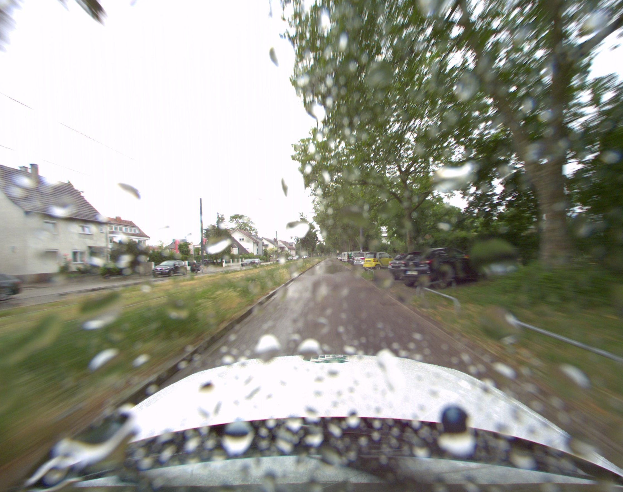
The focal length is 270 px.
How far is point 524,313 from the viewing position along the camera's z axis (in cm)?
542

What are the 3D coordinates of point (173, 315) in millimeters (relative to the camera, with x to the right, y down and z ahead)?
(-2421, 1208, 4835)

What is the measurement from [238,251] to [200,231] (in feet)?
71.2

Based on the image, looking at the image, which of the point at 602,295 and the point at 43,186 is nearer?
the point at 602,295

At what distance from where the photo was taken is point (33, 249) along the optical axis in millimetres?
24119

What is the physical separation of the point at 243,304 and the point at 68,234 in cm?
2953

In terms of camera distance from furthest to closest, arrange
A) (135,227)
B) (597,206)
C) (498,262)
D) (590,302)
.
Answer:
1. (135,227)
2. (498,262)
3. (597,206)
4. (590,302)

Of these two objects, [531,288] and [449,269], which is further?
[449,269]

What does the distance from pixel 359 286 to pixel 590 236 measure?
8.44m

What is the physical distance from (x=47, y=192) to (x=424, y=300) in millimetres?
36700

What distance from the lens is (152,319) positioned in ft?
17.0

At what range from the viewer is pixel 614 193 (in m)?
8.11

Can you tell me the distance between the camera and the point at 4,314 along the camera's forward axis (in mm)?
9102

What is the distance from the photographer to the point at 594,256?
9.06 meters

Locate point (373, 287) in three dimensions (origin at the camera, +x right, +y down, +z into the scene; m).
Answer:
(2.77, 1.81, 11.79)

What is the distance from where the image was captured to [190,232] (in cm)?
4204

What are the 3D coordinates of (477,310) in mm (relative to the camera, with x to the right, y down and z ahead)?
(3641, 1389, 5750)

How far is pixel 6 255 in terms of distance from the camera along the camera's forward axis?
2376cm

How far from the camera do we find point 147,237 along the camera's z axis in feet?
228

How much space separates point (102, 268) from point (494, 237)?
3734 cm

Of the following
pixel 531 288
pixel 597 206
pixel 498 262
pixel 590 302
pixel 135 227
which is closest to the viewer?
pixel 590 302

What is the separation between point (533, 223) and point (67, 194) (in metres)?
46.7
